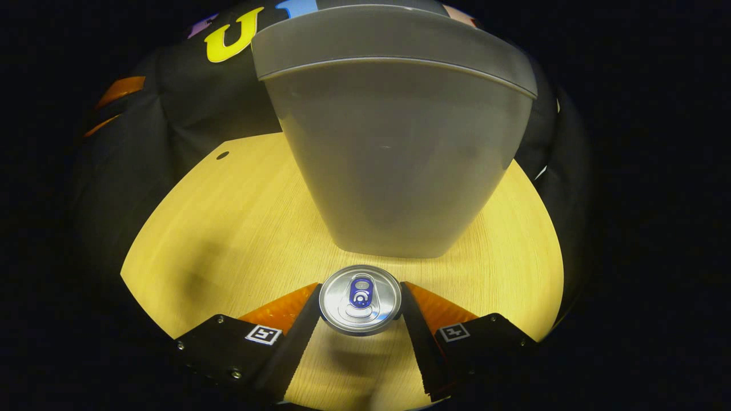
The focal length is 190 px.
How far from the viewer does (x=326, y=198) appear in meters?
0.165

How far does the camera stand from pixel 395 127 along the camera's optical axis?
9.7 centimetres

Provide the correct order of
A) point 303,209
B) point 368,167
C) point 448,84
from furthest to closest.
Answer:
point 303,209 → point 368,167 → point 448,84

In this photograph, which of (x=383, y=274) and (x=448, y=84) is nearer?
(x=448, y=84)

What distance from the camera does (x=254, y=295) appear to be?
0.199m

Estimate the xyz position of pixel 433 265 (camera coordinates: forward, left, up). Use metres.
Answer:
(0.224, -0.095, -0.085)

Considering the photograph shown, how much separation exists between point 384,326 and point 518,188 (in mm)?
457

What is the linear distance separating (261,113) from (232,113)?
0.445ft

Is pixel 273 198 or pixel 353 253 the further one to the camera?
pixel 273 198

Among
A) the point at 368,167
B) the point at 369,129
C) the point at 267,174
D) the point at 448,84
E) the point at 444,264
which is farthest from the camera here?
the point at 267,174

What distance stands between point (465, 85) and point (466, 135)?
3.7 centimetres

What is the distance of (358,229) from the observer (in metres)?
0.193

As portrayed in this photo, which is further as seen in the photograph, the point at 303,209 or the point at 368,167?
the point at 303,209

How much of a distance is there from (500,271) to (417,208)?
199 millimetres

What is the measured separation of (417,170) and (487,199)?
83 mm

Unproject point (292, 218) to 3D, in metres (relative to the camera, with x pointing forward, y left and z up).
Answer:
(0.294, 0.120, -0.016)

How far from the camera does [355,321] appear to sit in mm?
105

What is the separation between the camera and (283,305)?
10.0cm

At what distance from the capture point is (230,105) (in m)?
0.424

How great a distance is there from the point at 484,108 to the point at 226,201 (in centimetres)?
46.5

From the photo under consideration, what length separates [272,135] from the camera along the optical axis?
0.554m

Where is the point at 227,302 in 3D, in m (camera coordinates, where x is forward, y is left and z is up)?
(0.185, 0.208, -0.159)

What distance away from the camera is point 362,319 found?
10.5 cm
